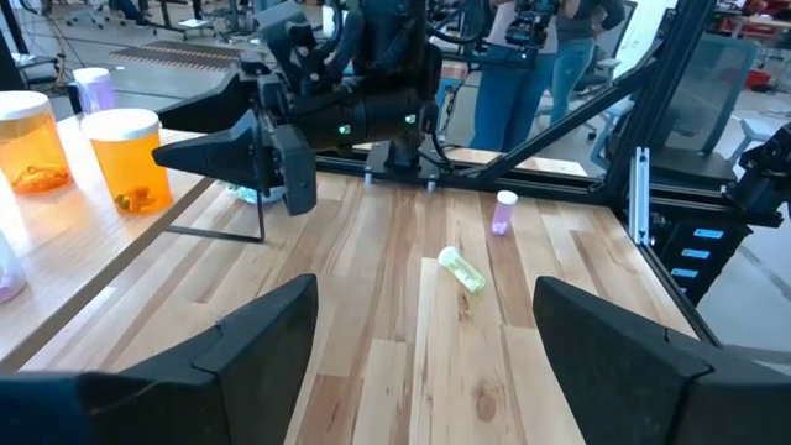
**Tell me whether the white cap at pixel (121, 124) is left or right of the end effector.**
left

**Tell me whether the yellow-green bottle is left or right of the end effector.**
right

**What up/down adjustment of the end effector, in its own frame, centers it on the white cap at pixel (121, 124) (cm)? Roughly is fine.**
up: 3

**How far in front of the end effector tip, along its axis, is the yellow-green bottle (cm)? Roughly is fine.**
34

